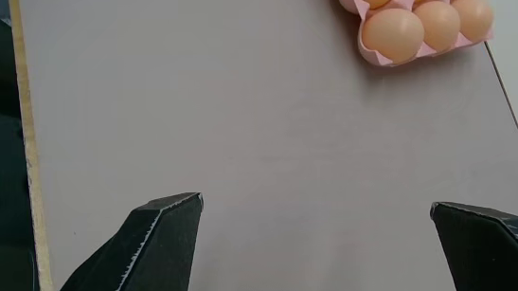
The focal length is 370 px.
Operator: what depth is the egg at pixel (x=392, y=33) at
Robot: About 26.5 centimeters from the camera.
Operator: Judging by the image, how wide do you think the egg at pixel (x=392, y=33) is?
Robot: Approximately 4.3 centimeters.
